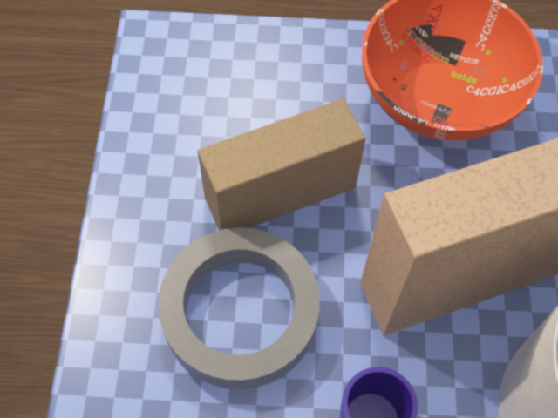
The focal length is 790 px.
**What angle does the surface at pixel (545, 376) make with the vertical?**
about 0°

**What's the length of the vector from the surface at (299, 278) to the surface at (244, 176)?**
about 8 cm

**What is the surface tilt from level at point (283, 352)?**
about 0°

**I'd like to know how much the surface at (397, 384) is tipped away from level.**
about 88°

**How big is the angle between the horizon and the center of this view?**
about 63°

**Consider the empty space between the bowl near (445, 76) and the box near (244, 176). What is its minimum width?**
about 3 cm

